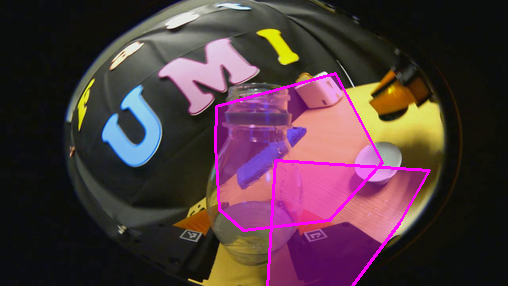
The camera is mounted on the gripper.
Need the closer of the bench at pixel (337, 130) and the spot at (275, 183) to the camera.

the spot at (275, 183)

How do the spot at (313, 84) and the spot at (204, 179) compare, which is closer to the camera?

the spot at (313, 84)

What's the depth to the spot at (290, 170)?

3.1 inches

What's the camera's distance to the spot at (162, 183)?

18.0 inches

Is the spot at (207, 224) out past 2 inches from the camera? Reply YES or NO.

YES

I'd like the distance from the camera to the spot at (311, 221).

3.2 inches

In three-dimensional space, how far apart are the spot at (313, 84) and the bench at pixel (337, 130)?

11.3 inches

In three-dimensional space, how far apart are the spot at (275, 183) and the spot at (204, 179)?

22.3 inches

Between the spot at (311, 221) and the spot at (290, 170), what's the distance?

2.4 inches

